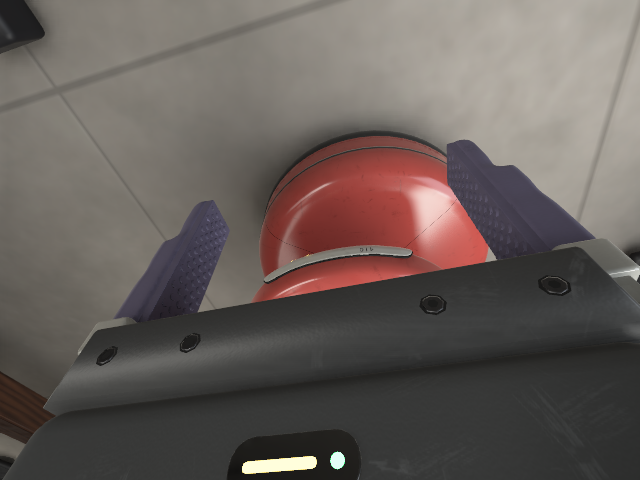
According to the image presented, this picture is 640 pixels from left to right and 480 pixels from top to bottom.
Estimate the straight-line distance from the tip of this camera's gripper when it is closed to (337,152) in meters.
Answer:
0.43

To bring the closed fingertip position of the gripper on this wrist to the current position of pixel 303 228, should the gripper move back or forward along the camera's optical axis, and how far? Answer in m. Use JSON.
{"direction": "forward", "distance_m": 0.415}

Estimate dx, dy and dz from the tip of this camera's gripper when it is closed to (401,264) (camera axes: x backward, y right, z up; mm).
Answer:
(-190, 85, -50)

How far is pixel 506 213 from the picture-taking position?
3.61 inches

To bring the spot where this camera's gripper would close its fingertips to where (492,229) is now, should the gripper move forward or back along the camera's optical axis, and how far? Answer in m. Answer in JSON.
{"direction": "back", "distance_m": 0.049}

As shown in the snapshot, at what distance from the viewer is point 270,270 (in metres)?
0.64

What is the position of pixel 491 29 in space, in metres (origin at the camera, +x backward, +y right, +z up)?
(-0.520, 0.285, 0.349)

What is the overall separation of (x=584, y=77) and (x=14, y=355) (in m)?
1.83

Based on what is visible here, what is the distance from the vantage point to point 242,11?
1.665 feet

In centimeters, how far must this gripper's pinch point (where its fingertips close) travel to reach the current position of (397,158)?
40.2

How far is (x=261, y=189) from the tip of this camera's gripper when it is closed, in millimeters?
581

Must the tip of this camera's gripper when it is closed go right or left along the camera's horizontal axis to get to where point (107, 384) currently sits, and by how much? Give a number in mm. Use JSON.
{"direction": "left", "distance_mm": 47}

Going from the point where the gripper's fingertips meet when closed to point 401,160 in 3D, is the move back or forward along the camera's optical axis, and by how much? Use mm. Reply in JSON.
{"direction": "forward", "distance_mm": 365}

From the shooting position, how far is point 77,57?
1.802 ft

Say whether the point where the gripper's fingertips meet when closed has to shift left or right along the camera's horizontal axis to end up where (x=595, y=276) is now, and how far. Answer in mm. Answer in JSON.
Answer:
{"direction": "right", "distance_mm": 44}

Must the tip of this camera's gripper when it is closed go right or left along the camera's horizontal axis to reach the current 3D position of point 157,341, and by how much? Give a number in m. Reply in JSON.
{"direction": "left", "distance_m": 0.040}

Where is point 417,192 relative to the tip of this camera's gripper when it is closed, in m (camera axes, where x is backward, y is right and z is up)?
(-0.369, 0.158, 0.055)

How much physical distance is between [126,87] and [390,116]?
1.629 ft

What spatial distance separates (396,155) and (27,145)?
0.75 meters

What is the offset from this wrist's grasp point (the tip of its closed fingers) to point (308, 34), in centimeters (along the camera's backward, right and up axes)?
(-37.5, -2.3, 32.1)
